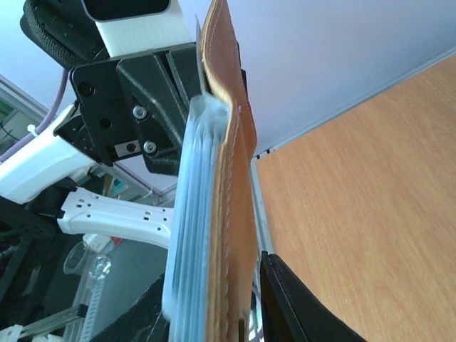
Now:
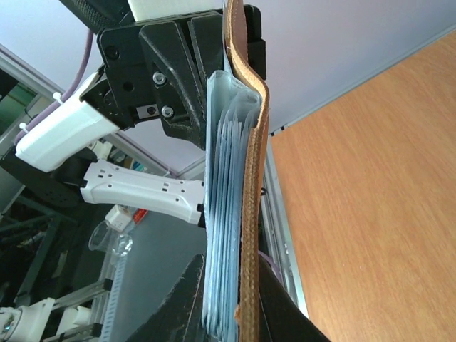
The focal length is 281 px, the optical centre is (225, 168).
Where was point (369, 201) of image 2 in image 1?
[354, 231]
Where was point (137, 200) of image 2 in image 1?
[117, 230]
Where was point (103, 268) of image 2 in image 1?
[78, 292]
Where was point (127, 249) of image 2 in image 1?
[104, 271]
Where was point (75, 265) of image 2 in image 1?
[48, 282]
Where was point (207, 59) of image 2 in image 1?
moved
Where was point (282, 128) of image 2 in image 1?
[268, 151]
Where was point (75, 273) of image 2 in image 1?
[47, 291]
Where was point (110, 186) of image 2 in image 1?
[88, 216]
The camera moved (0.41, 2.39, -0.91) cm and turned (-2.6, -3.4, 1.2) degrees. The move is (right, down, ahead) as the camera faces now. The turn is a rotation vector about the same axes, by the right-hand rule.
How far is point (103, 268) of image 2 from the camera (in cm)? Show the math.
Match in image 1: (78, 292)
Lens distortion: small
Corrected for the turn = (78, 292) rotated by (2.6, 3.4, -1.2) degrees = (103, 277)
Shift in y = 277 - 268 = 9 px, too small to triangulate
Depth: about 84.0 cm
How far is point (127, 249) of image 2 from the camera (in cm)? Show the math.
Match in image 1: (104, 271)
Lens distortion: small
Corrected for the turn = (104, 271) rotated by (2.6, 3.4, -1.2) degrees = (127, 257)
Shift in y = 257 - 249 = 8 px, too small to triangulate
Depth: about 82.0 cm
